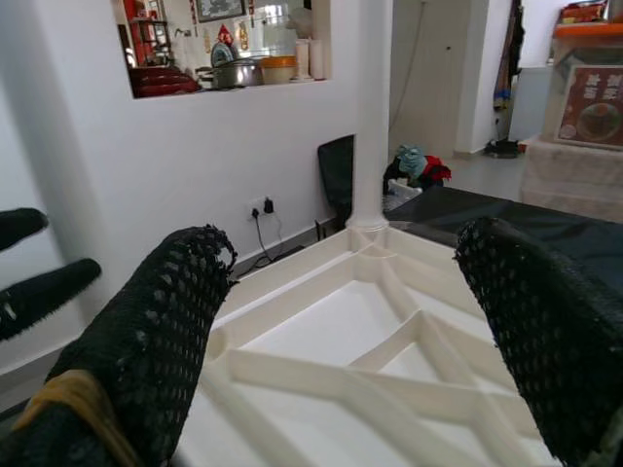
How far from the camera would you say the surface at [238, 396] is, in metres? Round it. 0.27 m.
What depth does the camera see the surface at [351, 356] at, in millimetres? 337 mm.
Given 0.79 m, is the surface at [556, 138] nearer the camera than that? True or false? False.
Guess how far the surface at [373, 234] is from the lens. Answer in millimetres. 484 mm.
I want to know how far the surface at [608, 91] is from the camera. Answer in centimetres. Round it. 93 cm.
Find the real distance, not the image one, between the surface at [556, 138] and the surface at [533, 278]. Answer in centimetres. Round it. 116 cm.
